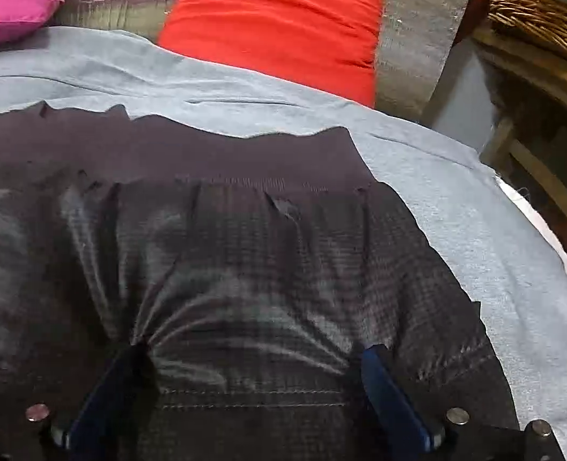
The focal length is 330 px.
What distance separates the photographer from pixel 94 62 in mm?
325

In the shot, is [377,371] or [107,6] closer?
[377,371]

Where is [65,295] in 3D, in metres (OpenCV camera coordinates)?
(-0.078, 0.022, 0.098)

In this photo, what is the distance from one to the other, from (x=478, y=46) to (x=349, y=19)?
351 millimetres

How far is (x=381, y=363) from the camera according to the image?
0.299 feet

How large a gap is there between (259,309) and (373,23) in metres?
0.639

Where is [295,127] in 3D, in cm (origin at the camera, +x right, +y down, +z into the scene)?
(1.5, -11.2, 35.1)

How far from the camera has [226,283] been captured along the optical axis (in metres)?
0.113

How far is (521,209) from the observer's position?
37.9cm

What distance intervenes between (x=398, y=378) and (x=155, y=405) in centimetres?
7.2

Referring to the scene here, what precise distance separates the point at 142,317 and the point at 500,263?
12.02 inches

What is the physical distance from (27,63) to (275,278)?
412 millimetres

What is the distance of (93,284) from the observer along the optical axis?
105 mm

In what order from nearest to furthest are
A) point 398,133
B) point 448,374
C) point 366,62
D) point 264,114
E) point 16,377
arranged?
point 16,377 → point 448,374 → point 264,114 → point 398,133 → point 366,62

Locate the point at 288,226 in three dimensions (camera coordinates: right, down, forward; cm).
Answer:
(0.2, -0.2, 14.3)

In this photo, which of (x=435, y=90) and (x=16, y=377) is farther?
(x=435, y=90)

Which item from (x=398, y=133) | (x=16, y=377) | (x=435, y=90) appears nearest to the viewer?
(x=16, y=377)

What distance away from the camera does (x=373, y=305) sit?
0.411 feet

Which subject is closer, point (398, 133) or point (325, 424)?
point (325, 424)

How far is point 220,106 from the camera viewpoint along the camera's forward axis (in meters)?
0.349

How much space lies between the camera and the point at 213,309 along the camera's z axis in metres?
0.108

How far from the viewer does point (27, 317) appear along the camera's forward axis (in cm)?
8.5

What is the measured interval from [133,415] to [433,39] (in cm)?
85.3
